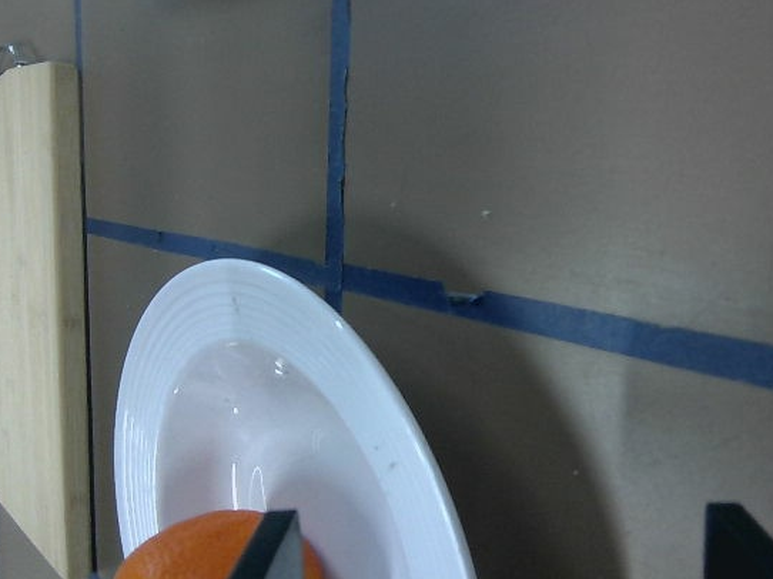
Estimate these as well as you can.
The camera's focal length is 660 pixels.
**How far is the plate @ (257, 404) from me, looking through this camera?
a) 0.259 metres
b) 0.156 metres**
a

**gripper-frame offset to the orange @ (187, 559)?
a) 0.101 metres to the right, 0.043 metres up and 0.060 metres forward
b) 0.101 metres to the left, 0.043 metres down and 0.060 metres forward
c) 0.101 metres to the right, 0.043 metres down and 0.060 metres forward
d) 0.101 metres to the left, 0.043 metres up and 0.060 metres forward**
b

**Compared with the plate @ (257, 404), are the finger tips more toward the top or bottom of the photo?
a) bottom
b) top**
a

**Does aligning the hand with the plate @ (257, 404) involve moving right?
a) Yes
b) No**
b

